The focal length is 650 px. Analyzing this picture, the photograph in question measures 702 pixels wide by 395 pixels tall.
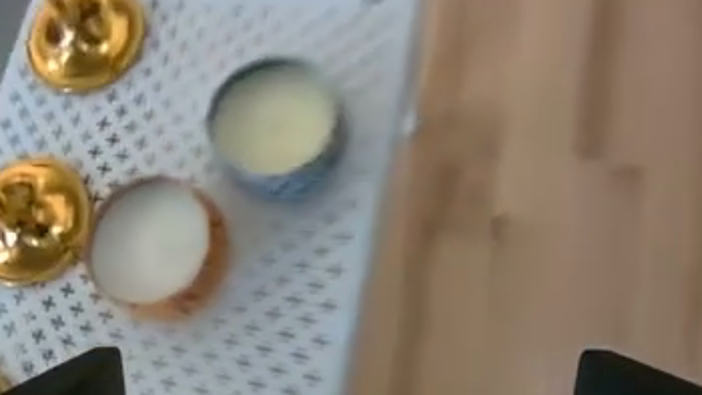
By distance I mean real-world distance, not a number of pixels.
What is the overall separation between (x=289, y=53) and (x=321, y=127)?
71mm

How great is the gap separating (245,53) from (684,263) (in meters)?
0.303

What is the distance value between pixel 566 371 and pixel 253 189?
0.785 feet

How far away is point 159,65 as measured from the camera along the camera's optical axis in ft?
1.168

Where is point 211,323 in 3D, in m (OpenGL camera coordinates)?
(-0.068, -0.061, -0.307)

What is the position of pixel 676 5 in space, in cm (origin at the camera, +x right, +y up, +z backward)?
(22.9, 13.5, -49.4)

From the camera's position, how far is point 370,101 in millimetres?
339

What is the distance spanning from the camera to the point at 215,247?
0.285 m

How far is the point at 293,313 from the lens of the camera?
30.6 cm

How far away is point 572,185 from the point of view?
0.454m

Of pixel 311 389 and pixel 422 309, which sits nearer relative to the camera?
pixel 311 389

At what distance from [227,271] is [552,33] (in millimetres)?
316

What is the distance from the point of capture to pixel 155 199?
29.8 centimetres

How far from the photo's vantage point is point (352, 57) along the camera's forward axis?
34.9cm

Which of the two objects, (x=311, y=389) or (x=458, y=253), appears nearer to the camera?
(x=311, y=389)

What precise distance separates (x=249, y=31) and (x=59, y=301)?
0.572 feet

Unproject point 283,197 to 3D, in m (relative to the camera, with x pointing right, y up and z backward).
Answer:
(-0.032, 0.000, -0.307)

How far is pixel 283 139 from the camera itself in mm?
300

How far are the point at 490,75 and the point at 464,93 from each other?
0.023 metres

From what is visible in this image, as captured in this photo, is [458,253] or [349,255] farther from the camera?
[458,253]

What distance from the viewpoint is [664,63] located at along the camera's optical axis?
47.9cm
